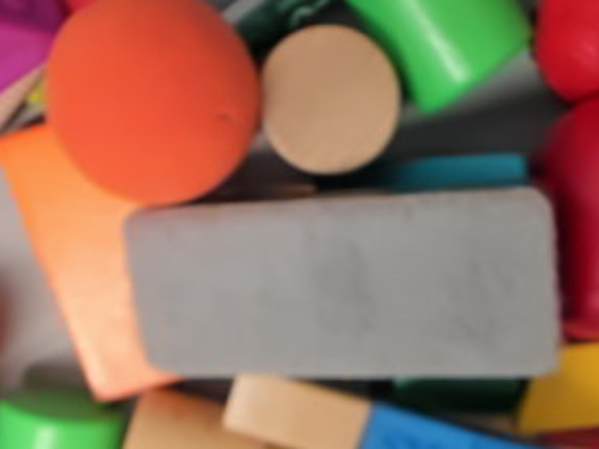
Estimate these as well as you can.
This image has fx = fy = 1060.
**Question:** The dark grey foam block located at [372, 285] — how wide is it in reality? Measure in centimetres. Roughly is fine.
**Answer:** 5 centimetres

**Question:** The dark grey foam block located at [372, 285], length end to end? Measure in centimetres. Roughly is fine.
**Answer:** 13 centimetres

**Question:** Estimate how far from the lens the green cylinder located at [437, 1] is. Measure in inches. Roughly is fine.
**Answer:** 12 inches

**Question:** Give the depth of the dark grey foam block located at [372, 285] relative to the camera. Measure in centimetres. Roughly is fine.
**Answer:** 30 centimetres

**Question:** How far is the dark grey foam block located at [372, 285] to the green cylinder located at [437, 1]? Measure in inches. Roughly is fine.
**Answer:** 3 inches

